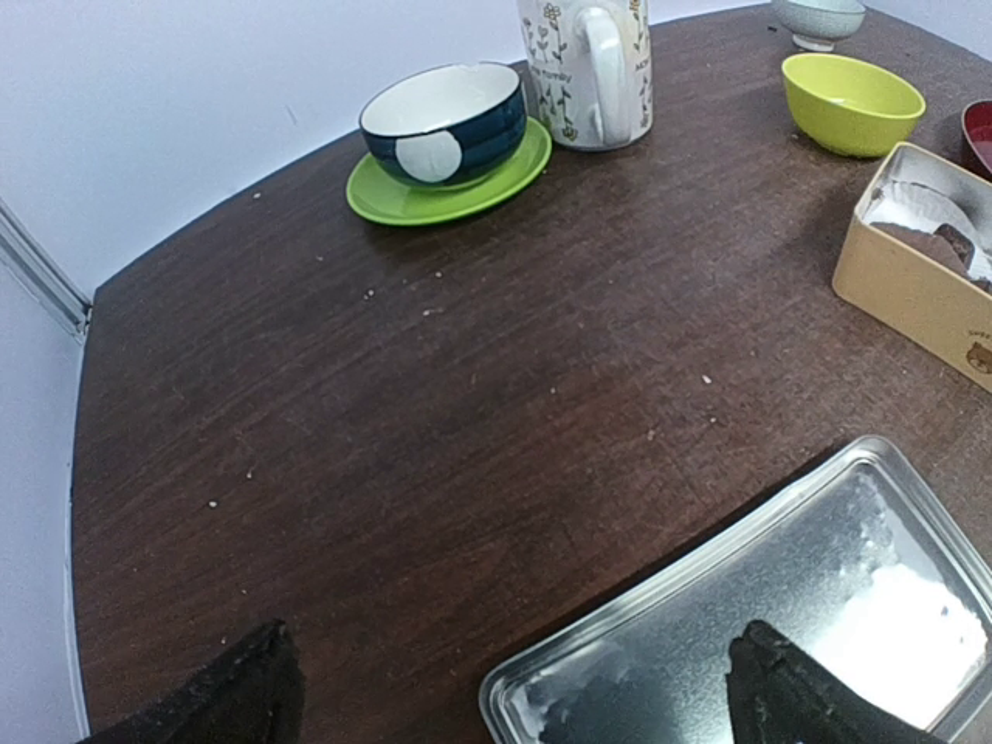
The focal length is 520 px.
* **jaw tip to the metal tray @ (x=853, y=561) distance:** 6.0 inches.
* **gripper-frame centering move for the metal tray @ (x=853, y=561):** 5.2 inches to the right / 1.7 inches down.
